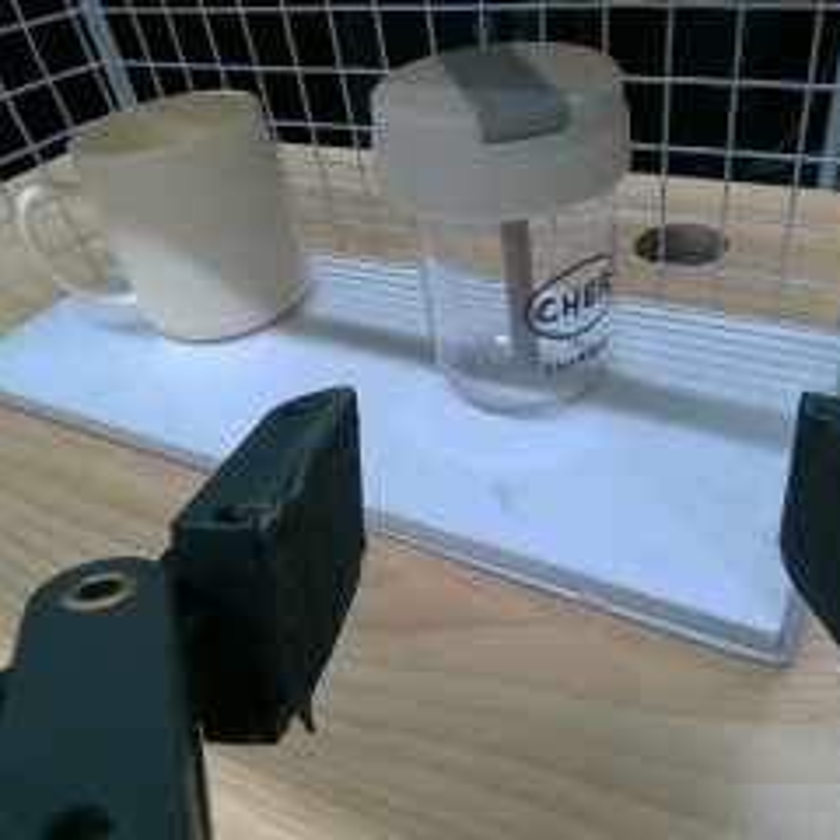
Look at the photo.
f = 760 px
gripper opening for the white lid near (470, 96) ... 77 mm
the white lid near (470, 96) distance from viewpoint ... 222 mm
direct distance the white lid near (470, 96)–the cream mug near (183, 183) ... 145 mm
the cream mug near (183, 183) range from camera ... 304 mm
